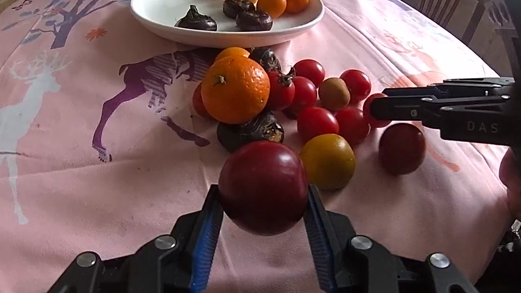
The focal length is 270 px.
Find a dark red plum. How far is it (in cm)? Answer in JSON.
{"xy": [264, 186], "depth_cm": 9.7}
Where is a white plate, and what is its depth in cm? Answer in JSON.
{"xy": [162, 8], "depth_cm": 32.5}
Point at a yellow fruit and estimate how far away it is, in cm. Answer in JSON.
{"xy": [328, 161], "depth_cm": 16.3}
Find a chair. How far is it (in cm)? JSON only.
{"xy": [437, 2], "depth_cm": 77.2}
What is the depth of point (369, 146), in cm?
20.3
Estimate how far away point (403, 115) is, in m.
0.170
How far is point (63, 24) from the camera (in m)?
0.312
